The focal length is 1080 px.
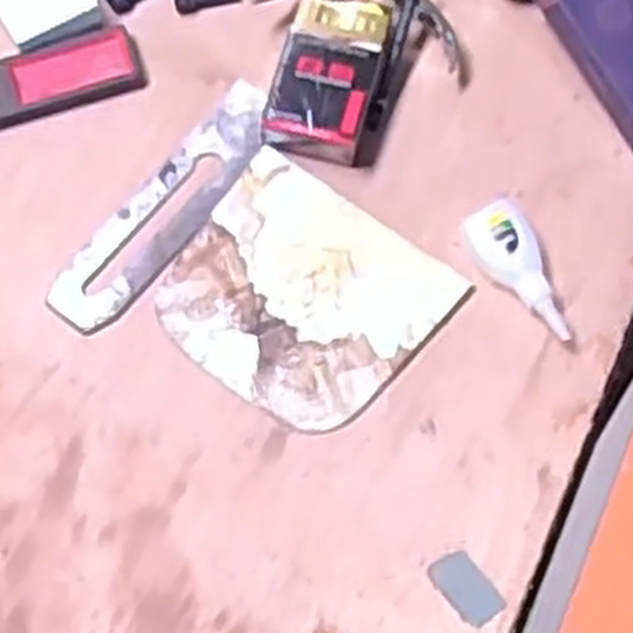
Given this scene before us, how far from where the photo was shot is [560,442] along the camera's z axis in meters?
0.586

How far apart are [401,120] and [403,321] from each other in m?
0.131

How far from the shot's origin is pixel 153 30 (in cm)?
68.1

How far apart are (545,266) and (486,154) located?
81 mm

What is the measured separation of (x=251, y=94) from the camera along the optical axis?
0.660 meters

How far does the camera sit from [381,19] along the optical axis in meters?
0.659

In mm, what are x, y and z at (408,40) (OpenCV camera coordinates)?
(55, -168, 680)

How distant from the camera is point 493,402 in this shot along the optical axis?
0.591 m

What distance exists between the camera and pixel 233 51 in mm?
674

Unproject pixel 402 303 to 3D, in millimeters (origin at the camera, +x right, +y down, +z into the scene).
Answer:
(48, -7, 610)

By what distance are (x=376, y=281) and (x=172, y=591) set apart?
8.09 inches

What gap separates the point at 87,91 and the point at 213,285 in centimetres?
15.1

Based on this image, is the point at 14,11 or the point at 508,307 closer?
the point at 508,307

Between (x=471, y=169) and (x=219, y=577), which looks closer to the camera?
(x=219, y=577)

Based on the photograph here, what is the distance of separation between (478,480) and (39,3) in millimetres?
392

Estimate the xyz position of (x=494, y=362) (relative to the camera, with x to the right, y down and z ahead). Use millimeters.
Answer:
(97, 26, 600)

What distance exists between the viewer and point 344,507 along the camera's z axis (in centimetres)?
56.2

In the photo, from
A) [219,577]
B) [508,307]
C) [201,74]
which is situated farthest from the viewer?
[201,74]

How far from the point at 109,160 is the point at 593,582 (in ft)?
1.254

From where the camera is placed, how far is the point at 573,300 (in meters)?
0.613

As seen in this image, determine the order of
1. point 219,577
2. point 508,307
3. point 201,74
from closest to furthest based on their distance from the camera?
point 219,577 < point 508,307 < point 201,74

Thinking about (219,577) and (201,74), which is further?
(201,74)

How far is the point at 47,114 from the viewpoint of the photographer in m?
0.656
